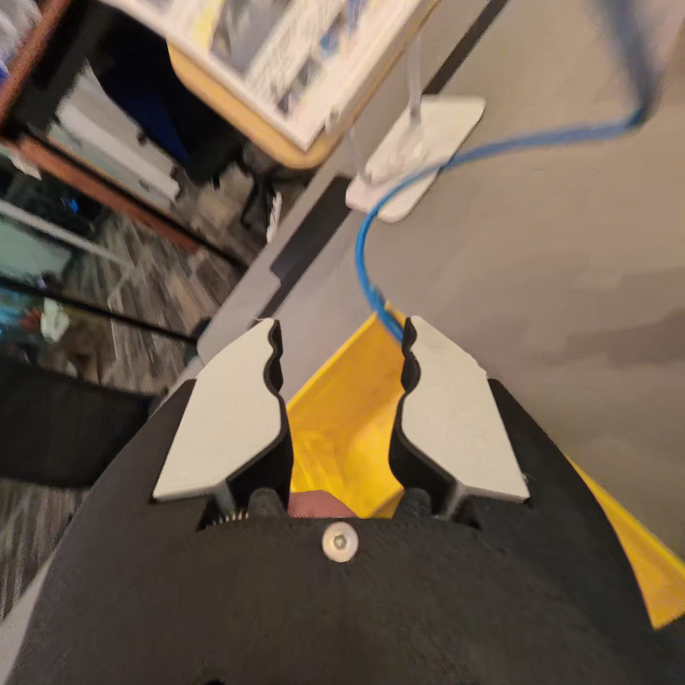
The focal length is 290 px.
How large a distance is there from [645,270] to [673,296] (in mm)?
33

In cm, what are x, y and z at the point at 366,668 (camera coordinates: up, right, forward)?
(-4.2, 0.3, 3.7)

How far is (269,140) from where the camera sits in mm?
371

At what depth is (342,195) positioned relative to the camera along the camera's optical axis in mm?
579

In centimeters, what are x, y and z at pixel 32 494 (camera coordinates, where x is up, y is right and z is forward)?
(-158.3, -323.5, 299.7)

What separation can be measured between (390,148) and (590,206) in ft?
1.157

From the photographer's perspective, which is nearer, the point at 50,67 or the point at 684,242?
the point at 684,242

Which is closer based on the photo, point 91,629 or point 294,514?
point 91,629

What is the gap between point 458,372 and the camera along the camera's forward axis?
0.092m

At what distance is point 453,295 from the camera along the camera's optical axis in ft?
1.246

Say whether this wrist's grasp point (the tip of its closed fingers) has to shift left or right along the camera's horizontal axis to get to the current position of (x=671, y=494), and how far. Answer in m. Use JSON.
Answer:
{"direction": "right", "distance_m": 0.258}

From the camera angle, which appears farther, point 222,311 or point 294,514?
point 222,311

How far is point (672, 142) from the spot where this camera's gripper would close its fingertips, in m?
0.423

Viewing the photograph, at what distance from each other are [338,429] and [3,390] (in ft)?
3.423

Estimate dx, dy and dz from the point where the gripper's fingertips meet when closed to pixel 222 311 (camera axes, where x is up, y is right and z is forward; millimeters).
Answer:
(66, -293, 556)

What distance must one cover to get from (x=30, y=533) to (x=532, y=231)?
439.1 cm

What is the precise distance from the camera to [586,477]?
20.0 cm

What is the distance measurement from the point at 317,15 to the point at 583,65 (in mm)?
351

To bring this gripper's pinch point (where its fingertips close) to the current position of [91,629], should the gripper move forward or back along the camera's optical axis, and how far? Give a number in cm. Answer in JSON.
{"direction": "back", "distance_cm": 10.2}

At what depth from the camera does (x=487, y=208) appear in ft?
1.285

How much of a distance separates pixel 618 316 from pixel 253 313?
0.575 metres

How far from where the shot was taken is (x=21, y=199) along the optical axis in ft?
15.447

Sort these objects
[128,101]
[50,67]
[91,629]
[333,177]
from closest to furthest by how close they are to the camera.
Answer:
[91,629]
[333,177]
[50,67]
[128,101]

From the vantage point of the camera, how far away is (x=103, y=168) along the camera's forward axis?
3.135 metres

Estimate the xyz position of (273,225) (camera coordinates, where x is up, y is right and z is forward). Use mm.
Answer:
(691, -406, 1699)

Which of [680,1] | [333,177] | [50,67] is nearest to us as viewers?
[680,1]

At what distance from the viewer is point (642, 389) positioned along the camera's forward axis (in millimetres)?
253
